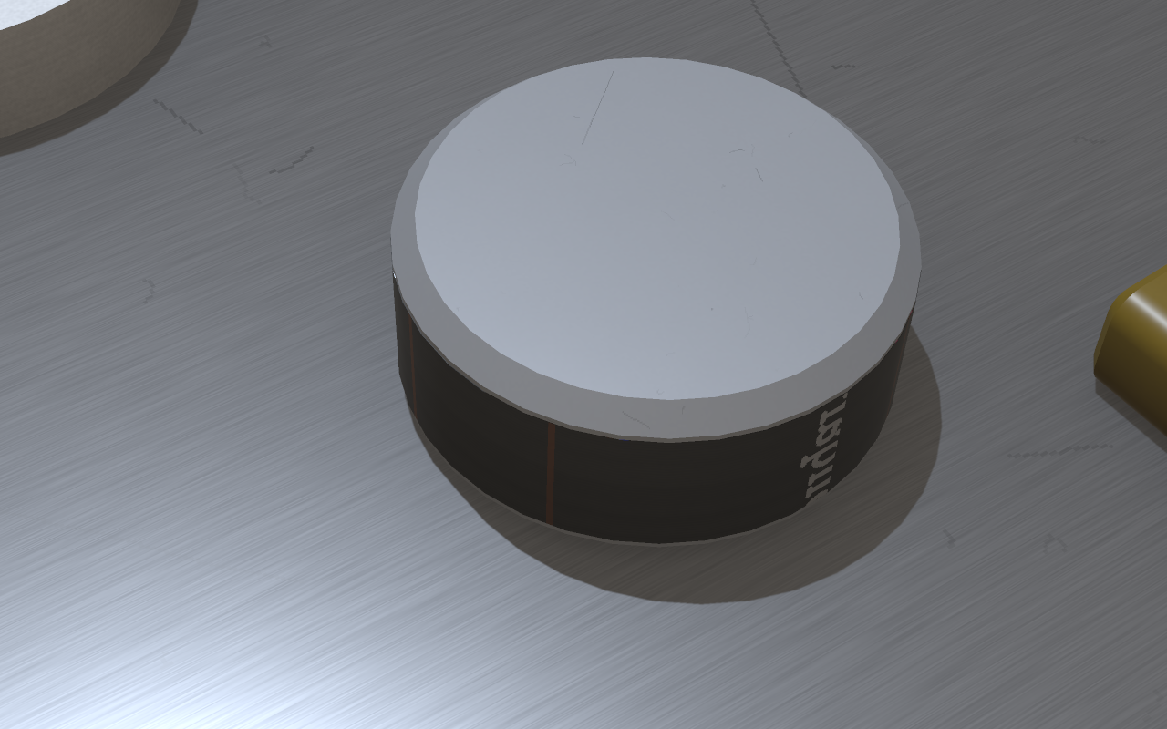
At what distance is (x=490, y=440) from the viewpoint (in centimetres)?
29.8

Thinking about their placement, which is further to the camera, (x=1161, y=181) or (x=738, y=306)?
(x=1161, y=181)

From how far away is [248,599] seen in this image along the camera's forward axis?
11.84 inches

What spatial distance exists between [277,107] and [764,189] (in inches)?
4.33

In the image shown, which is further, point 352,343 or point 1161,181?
point 1161,181

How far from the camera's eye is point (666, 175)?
315mm

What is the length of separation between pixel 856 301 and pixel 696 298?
0.025 metres

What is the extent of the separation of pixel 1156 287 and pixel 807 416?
71 mm

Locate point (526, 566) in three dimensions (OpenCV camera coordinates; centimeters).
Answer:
(-0.9, 3.2, 30.6)

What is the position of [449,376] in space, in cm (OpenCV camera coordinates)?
(-2.0, 0.2, 29.6)

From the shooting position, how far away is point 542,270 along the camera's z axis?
300 mm

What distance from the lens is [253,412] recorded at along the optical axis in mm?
325

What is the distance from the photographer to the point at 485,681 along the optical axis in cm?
29.2

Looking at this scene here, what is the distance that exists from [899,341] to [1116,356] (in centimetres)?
4.6

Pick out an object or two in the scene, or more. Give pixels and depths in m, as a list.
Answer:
- can (652,300): 0.297 m

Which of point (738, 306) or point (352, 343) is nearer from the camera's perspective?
point (738, 306)

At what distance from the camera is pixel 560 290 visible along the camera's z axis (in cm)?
29.8

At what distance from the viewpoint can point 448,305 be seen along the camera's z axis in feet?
0.968
